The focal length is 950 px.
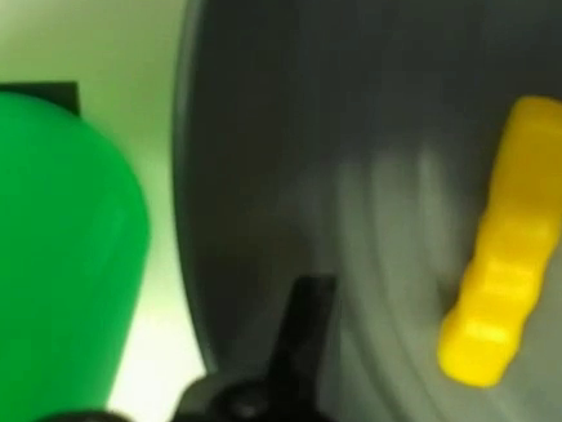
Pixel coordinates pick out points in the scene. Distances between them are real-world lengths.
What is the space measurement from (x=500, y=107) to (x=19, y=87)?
0.087 meters

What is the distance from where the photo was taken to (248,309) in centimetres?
15.6

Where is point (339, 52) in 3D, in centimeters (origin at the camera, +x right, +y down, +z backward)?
(0.9, -2.5, -14.8)

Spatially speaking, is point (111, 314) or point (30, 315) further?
point (111, 314)

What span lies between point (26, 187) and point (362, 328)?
6.4 cm

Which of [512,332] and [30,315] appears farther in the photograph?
[512,332]

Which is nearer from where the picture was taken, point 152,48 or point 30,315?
point 30,315

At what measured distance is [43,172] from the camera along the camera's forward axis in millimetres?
158

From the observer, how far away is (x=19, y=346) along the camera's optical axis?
132 mm

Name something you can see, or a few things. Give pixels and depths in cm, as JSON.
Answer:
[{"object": "green cup", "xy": [3, 235], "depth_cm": 14.2}]

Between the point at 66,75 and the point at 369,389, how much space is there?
0.263ft

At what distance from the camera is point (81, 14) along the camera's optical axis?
0.169 meters

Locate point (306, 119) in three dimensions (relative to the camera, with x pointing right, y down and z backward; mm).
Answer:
(4, -15, -151)

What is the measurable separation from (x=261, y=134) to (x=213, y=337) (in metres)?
0.033

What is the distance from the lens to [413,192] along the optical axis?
0.542 feet

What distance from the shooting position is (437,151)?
6.31 inches

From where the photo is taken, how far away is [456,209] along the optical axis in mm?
165

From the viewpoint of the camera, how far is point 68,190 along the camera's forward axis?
160mm
